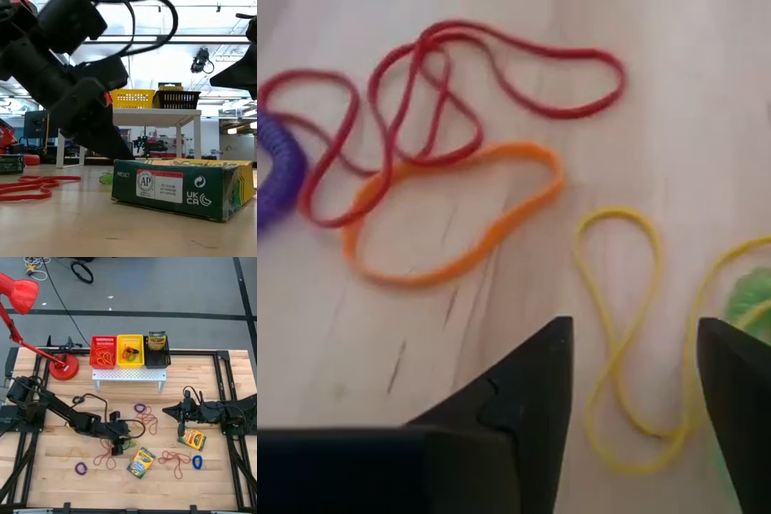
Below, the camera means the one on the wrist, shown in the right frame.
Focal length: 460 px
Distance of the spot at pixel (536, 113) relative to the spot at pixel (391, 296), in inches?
Straight line: 3.2 inches.
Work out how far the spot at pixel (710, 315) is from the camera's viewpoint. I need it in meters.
Roughly 0.124 meters from the viewpoint.
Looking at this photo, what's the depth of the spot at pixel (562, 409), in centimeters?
Depth: 9.0 centimeters.
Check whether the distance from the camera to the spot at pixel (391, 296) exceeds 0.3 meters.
nope
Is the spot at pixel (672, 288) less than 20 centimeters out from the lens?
yep
